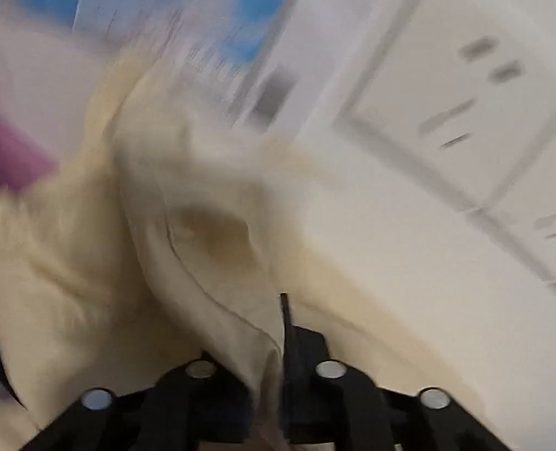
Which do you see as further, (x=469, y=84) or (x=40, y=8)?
(x=40, y=8)

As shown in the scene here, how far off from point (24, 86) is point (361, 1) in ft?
0.930

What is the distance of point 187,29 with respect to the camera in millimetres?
164

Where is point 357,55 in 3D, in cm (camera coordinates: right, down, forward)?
(3.9, -8.3, 14.8)

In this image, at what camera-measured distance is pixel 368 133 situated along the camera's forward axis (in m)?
0.170

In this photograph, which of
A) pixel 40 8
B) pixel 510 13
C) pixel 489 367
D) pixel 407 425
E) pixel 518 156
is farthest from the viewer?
pixel 489 367

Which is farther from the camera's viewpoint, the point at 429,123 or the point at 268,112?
the point at 268,112

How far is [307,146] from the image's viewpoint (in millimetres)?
185

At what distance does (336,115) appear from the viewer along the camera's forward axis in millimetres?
170

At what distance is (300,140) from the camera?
185 millimetres

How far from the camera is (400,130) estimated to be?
163 millimetres

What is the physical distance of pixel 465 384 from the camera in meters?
0.254

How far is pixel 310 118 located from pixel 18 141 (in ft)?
0.920

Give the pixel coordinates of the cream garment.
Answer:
(84,273)

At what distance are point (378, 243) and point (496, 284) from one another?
0.091 m

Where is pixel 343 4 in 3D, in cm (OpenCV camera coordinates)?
(3.2, -10.5, 13.5)

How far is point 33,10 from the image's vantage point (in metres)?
0.176

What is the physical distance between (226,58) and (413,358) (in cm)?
24.8
